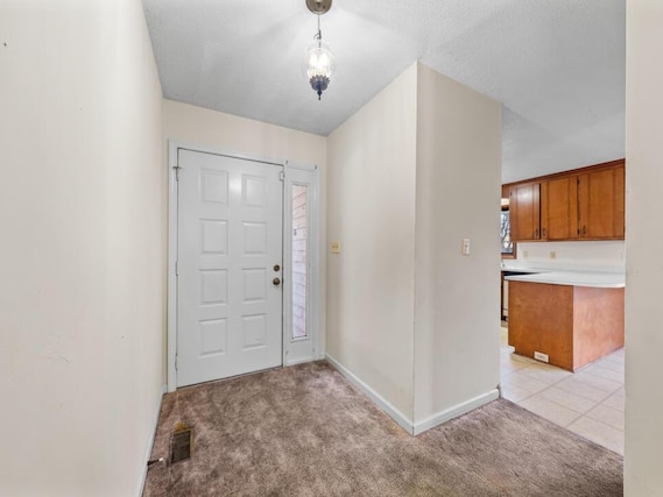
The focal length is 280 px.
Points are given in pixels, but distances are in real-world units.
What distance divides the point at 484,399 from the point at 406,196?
171 centimetres

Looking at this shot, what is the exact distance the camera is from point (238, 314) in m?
2.59

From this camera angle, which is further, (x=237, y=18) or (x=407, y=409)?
(x=407, y=409)

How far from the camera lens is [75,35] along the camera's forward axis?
0.70m

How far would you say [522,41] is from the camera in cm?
167

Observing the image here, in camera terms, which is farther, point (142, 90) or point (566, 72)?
point (566, 72)

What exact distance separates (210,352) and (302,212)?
62.4 inches

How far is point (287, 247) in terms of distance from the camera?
282 cm

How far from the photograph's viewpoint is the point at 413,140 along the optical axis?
1.88m

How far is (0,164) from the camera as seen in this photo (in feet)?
1.53

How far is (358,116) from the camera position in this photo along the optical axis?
2.47 m

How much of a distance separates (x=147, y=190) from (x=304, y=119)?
1563 mm

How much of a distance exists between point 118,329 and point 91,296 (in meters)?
0.31

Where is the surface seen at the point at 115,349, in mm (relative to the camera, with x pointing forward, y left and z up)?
(1008, 786, -369)

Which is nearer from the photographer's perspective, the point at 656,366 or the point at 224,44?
the point at 656,366

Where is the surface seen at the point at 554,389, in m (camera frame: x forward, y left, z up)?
(2.48, -1.95, -1.23)

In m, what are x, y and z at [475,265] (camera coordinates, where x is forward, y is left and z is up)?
(2.17, -1.11, -0.13)

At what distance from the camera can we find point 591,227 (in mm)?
3880

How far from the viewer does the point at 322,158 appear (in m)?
3.02

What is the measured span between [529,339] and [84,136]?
3984 mm

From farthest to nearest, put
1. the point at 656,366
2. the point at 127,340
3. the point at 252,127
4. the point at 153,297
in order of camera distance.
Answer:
the point at 252,127, the point at 153,297, the point at 127,340, the point at 656,366

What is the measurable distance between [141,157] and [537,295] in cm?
377

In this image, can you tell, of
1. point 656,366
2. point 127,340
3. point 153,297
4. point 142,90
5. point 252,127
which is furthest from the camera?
point 252,127
